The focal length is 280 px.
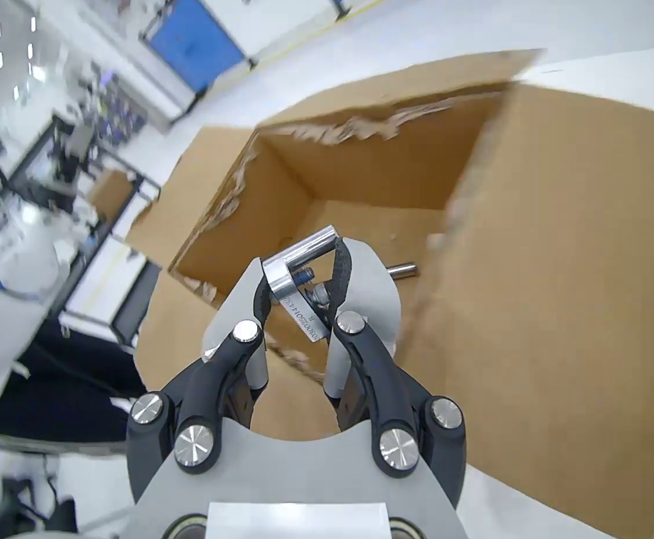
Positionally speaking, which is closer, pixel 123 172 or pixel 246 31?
pixel 123 172

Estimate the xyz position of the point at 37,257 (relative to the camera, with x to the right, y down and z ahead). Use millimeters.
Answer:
(-428, -17, 370)

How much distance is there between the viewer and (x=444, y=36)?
4.917 ft

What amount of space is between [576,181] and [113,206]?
4.915 feet

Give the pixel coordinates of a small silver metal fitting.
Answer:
[302, 251]

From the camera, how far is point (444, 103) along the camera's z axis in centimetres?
21.3

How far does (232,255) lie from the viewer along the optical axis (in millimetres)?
394

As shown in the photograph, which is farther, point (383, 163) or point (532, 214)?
point (383, 163)

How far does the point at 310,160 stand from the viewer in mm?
370

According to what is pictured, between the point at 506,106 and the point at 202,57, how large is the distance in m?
4.55

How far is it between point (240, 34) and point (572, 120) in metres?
4.08

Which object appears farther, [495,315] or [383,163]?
[383,163]

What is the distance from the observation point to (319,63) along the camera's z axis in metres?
2.27

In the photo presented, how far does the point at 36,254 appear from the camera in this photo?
368 mm

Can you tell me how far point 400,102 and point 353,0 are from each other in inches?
123.83

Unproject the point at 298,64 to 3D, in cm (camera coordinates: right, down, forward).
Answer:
(-28.9, -196.7, 251.3)

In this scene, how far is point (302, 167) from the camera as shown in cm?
39.8

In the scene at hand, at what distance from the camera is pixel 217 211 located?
35.6 cm
